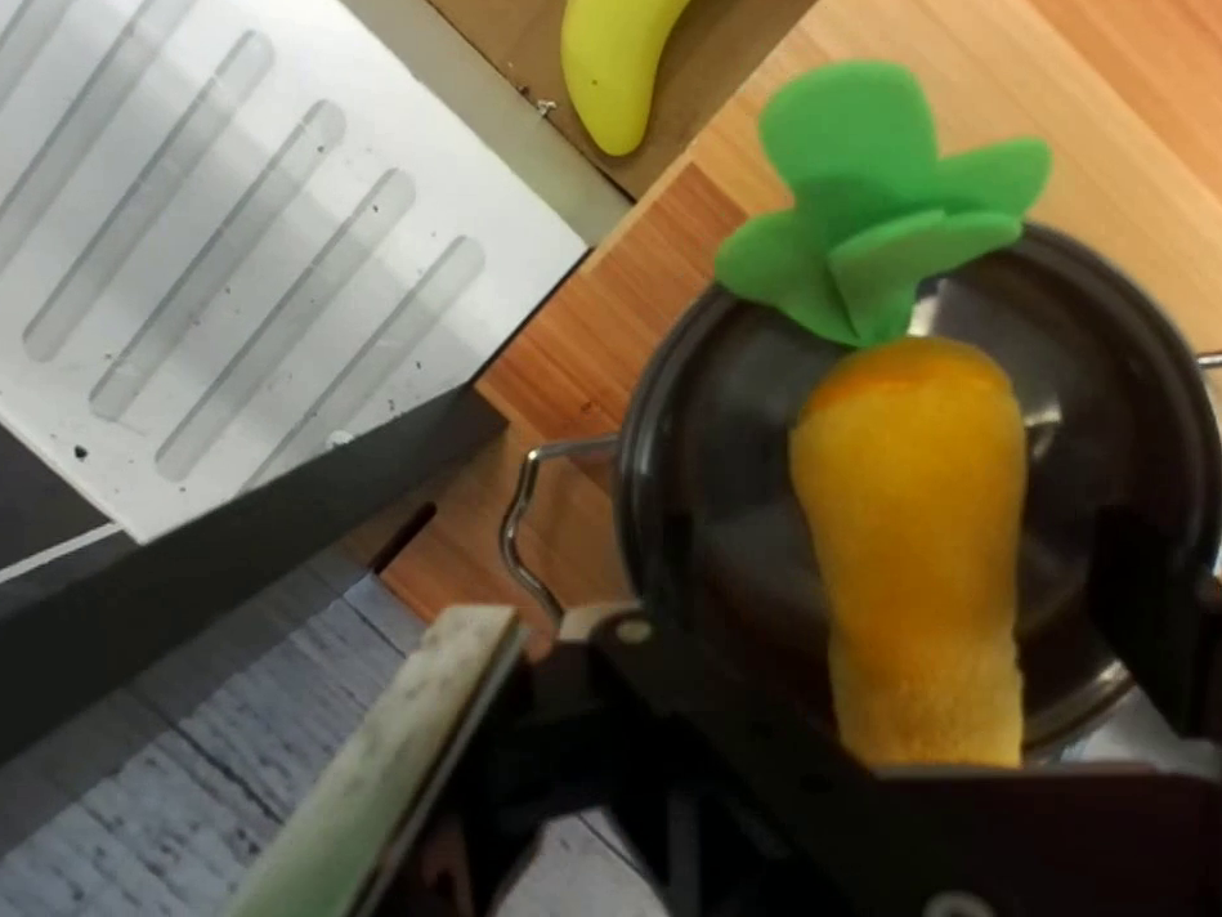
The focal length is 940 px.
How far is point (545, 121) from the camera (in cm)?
28.2
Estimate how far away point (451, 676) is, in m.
0.107
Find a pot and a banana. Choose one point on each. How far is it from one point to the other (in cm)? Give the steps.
Pot: at (1039, 303), depth ≈ 16.6 cm
Banana: at (617, 94), depth ≈ 25.4 cm
Offset across the image ≈ 11.1 cm
Depth offset = 25.4 - 16.6 = 8.8 cm
Total distance = sqrt(offset across the image^2 + depth offset^2) = sqrt(11.1^2 + 8.8^2) = 14.2 cm
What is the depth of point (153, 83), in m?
0.185
